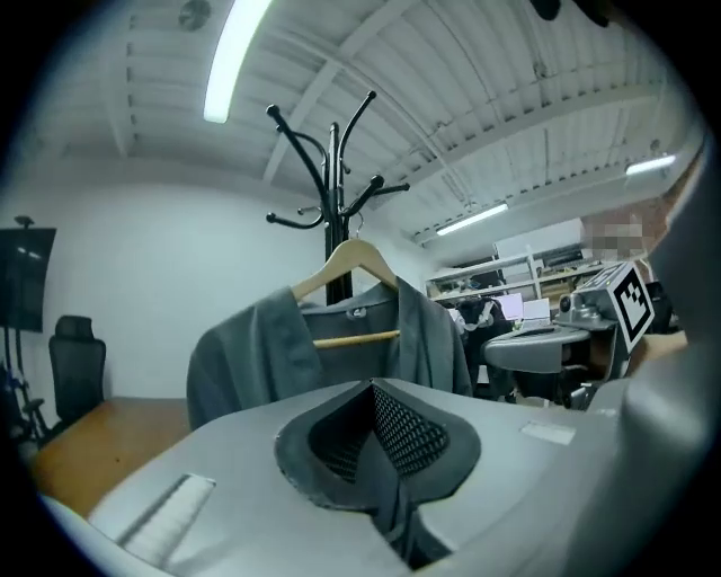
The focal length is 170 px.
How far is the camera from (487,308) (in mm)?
1058

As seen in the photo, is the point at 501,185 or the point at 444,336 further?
the point at 501,185

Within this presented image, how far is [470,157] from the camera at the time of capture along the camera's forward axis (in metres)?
1.307

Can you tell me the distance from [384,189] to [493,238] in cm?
344.1

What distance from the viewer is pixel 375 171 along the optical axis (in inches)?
67.54

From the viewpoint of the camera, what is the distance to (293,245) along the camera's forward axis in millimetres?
1625

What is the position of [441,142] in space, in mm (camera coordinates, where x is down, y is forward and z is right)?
(-1514, 1304, 784)

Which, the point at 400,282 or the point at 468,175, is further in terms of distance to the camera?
the point at 468,175

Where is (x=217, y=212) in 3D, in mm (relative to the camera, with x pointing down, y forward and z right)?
(-696, 1141, -1277)

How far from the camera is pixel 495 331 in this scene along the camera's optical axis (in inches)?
42.78

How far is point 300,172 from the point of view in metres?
1.605

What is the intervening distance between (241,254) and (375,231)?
167.5 cm

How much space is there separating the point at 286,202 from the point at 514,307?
3020mm

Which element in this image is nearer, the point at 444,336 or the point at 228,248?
the point at 444,336

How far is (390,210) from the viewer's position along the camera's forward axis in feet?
7.849

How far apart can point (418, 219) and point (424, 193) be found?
64.3 cm

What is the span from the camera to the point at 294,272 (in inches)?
63.12
